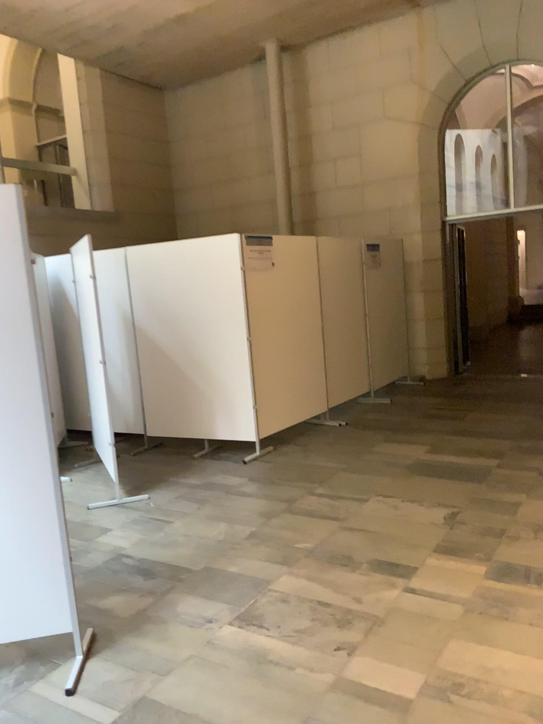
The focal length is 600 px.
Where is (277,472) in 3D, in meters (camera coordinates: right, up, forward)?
(0.04, -0.89, 4.79)

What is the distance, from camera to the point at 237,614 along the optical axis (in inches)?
108

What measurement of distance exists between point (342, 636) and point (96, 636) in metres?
1.07

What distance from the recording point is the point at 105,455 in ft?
13.9

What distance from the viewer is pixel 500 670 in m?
2.23

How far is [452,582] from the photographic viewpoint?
286cm

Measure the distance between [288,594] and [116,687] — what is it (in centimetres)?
89

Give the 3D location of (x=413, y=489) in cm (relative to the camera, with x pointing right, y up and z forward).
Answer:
(96, -89, 412)

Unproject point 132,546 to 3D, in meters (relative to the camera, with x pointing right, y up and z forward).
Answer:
(-0.83, -1.10, 3.57)

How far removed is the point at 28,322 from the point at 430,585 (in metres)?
2.15

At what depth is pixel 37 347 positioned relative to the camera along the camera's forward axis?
7.68 ft

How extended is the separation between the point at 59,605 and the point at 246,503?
1805 millimetres

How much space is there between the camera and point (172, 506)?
13.8 ft

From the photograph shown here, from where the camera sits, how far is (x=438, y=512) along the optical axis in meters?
3.70

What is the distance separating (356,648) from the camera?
2.42 m

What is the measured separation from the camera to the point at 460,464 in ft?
14.9
